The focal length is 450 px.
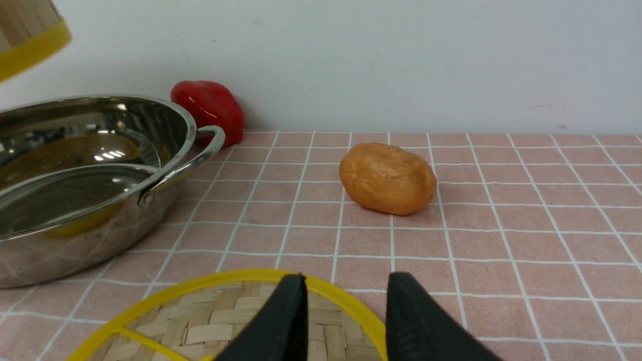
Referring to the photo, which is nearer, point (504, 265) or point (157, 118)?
point (504, 265)

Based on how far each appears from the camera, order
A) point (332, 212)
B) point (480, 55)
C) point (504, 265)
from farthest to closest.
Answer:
point (480, 55) → point (332, 212) → point (504, 265)

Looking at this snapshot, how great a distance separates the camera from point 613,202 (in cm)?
43.3

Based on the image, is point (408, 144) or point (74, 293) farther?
point (408, 144)

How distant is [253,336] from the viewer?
85 mm

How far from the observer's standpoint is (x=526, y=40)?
1.676 feet

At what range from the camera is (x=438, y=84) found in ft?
1.81

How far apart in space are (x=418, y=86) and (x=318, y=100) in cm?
12.6

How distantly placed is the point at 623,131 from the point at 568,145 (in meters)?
0.08

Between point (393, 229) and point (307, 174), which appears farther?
point (307, 174)

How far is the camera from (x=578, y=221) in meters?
0.41

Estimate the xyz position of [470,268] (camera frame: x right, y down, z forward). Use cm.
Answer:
(11.2, 6.4, 36.5)

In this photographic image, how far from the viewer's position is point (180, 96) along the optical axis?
0.55 metres

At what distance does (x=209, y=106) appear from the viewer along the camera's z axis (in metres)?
0.55

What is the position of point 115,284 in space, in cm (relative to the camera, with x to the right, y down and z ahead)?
(-17.7, 7.9, 37.6)

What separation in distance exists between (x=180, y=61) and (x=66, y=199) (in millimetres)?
218

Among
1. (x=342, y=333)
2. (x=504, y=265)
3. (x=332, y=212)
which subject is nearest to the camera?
(x=342, y=333)

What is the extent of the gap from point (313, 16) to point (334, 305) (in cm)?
35.1

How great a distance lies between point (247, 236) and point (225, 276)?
0.07 meters

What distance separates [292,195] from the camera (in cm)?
47.6

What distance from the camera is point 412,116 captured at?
1.895 feet

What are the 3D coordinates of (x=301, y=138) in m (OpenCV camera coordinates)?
(-0.037, -0.065, 0.586)

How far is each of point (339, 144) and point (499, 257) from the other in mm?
256
